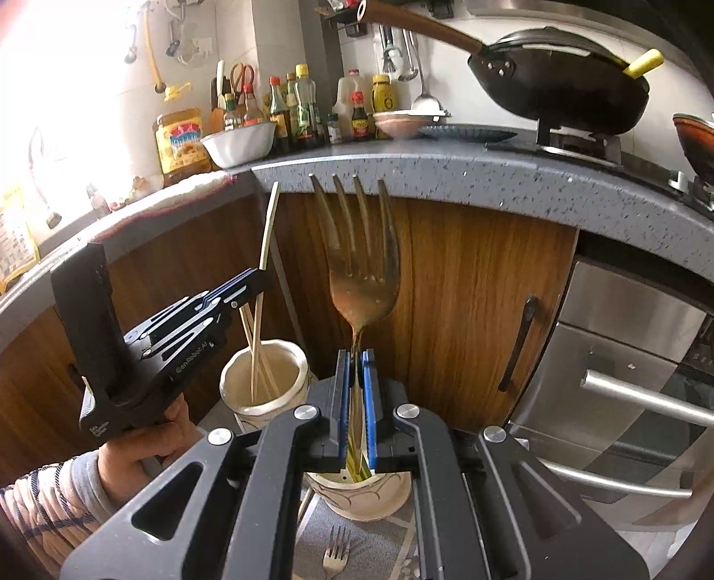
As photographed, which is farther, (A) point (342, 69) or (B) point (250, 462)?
(A) point (342, 69)

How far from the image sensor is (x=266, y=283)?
0.213m

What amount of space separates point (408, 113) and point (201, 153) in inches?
23.55

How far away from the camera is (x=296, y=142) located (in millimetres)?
649

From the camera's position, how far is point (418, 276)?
1.106ft

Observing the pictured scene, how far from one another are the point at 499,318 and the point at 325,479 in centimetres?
25.2

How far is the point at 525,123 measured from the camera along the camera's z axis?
53.4cm

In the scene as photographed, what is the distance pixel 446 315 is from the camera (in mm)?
341

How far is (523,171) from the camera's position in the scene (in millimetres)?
175

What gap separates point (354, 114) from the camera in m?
0.680

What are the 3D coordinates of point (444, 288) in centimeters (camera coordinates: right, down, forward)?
(10.9, -0.5, 32.1)

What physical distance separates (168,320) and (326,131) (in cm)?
71.7

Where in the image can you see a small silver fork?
[336,554]

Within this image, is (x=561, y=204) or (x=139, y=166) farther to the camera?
(x=139, y=166)

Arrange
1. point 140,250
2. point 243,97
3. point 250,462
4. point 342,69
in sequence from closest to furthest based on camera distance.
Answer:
point 250,462, point 140,250, point 243,97, point 342,69

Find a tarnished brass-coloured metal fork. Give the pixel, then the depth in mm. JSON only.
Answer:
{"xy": [364, 284], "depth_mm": 139}

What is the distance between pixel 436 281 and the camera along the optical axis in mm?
324

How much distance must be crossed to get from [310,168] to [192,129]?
1.974ft

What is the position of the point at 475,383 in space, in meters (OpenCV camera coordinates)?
(0.179, 0.134, 0.363)

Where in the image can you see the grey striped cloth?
(379, 549)
